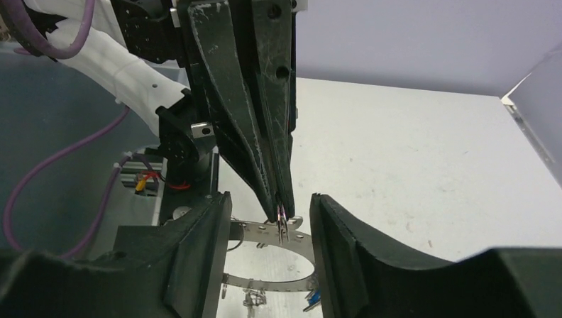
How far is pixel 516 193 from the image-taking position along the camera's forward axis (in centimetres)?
61.4

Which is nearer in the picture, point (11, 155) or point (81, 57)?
point (81, 57)

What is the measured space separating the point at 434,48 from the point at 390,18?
144 mm

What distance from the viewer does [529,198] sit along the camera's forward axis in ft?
2.007

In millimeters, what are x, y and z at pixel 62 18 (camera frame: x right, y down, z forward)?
(-278, -179, 385)

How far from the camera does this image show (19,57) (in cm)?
58.2

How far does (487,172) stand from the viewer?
2.077 ft

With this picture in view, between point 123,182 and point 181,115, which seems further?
point 123,182

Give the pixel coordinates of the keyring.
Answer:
(270,285)

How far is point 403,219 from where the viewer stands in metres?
0.524

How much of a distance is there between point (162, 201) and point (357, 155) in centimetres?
35.9

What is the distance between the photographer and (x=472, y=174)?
0.621m

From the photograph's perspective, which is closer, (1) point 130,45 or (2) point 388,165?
(1) point 130,45

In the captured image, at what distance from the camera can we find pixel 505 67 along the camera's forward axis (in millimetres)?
752

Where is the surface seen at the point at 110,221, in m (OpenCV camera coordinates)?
(-0.241, 0.089, 0.427)

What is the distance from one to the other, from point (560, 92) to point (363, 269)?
0.894m

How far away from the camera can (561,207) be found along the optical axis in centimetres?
61.3

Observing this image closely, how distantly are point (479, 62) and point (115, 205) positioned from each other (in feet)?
2.710
